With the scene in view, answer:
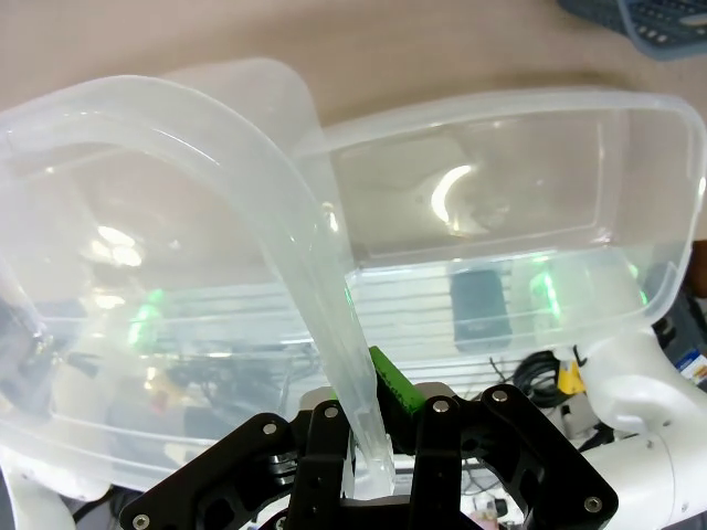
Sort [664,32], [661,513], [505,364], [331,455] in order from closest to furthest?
1. [331,455]
2. [664,32]
3. [661,513]
4. [505,364]

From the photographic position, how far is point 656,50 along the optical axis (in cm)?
14.1

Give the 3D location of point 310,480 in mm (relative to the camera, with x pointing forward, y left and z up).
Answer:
(83, 10, -47)

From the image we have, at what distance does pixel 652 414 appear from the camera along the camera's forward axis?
1.038 feet

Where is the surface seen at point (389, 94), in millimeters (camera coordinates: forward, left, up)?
(294, -28, 140)

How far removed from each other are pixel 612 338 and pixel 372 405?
1.293 ft

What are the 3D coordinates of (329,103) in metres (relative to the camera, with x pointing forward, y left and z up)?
(0.302, 0.019, 0.136)

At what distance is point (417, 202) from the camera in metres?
0.354

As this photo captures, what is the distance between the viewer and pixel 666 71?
236 mm

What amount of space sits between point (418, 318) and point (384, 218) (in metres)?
0.136

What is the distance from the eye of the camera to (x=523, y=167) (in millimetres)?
318

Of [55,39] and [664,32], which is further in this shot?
[55,39]

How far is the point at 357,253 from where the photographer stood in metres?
0.398

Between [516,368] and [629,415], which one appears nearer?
[629,415]

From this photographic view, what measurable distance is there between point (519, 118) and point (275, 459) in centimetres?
30.4

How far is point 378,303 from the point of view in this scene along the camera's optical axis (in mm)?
438

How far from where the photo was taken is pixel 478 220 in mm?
358

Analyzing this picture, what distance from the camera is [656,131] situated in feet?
0.894

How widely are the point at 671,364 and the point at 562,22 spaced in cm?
35.6

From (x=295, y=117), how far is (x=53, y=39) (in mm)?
270

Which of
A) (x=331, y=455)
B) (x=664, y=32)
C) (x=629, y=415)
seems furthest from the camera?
(x=629, y=415)

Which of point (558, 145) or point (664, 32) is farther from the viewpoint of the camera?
point (558, 145)

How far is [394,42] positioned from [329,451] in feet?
0.917
